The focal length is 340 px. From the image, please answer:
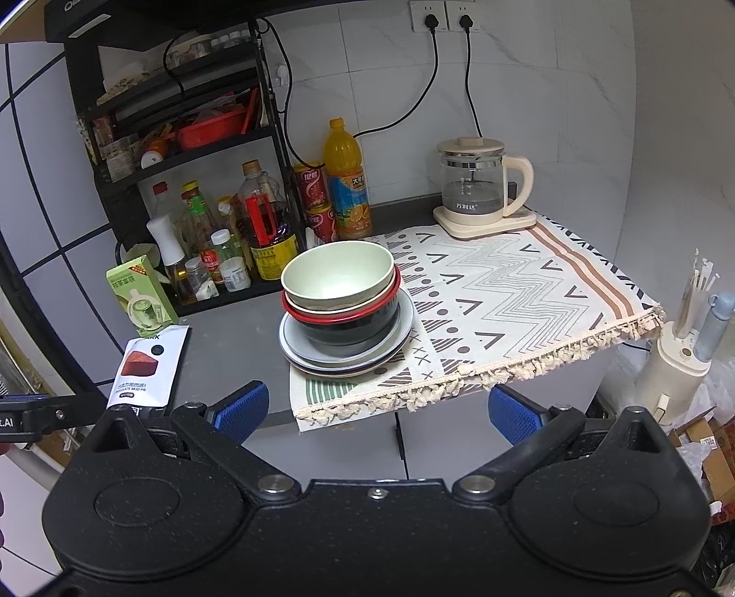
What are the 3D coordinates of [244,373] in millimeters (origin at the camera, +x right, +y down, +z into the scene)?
(-206, 110, 496)

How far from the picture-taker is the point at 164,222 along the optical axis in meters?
0.553

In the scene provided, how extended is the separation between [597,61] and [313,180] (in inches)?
36.21

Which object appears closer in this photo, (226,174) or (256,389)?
(256,389)

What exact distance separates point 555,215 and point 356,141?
0.661 meters

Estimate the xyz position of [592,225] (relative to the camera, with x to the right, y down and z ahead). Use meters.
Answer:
(0.763, -0.275, 1.010)

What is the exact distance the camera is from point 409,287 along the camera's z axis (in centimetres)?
60.0

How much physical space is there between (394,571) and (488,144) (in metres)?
0.754

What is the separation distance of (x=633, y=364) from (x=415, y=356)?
94.4 centimetres

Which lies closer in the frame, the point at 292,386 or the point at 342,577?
the point at 342,577

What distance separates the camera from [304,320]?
16.05 inches

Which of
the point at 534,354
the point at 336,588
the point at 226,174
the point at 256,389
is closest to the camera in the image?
the point at 336,588

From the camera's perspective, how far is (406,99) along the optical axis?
68.3 centimetres

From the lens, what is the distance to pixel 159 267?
693 millimetres

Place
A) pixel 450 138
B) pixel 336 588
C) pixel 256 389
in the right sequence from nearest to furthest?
1. pixel 336 588
2. pixel 256 389
3. pixel 450 138

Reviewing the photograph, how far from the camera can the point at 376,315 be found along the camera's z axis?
16.98 inches

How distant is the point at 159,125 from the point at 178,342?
1.505 ft

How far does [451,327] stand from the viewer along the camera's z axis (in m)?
0.505

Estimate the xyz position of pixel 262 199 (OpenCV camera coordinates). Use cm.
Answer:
(-20.7, -18.8, 57.3)

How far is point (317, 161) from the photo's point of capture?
703 millimetres

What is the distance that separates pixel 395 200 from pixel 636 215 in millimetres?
905

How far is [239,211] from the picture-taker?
63.3 cm

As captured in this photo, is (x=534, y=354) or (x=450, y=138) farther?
(x=450, y=138)
